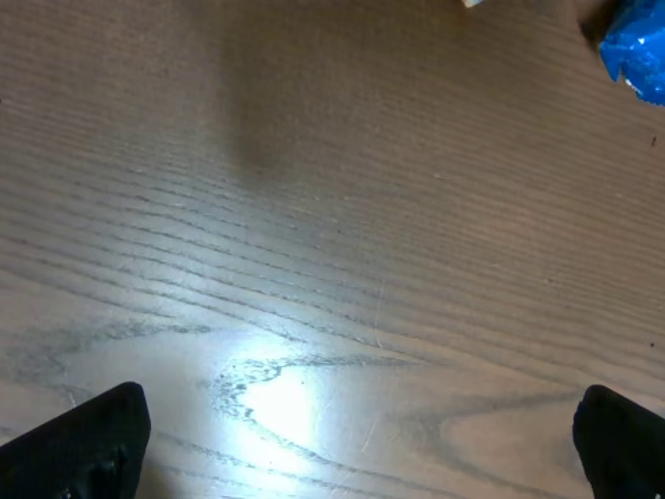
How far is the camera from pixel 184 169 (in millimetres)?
203

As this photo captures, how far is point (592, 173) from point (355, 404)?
0.17 metres

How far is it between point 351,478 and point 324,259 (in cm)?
13.2

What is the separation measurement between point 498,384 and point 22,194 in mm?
254

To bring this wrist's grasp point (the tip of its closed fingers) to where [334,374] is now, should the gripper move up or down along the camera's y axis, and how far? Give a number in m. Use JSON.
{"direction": "down", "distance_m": 0.032}

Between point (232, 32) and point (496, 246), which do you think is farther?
point (496, 246)

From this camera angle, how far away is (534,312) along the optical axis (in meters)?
0.24

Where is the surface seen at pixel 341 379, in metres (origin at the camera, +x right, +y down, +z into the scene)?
(0.005, 0.069, 0.239)

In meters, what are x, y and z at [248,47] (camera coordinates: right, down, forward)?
(-0.035, -0.086, 0.193)

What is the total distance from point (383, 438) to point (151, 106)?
20.6 cm

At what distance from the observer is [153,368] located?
0.740 feet

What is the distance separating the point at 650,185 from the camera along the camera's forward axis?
23.1cm

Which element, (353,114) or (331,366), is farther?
(331,366)

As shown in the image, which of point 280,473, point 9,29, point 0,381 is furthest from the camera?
point 280,473

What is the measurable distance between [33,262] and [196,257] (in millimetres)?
69

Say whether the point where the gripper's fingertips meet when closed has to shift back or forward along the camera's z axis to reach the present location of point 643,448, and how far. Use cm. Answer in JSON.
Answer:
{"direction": "back", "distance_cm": 2.5}

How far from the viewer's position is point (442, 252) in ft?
0.75

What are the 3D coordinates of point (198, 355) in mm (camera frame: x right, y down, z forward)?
(-66, 53, 227)

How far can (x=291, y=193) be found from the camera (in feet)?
0.69

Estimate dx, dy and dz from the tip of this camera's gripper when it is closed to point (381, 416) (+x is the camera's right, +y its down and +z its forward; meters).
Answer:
(0.023, 0.059, 0.153)

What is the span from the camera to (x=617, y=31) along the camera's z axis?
186 millimetres

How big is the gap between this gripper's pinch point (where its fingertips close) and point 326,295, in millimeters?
132

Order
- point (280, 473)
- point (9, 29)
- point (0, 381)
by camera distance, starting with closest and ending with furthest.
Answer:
point (9, 29)
point (0, 381)
point (280, 473)

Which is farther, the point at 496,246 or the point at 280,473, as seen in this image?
the point at 280,473

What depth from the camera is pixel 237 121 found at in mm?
200

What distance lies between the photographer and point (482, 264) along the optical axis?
0.23m

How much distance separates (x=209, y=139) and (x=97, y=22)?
61 mm
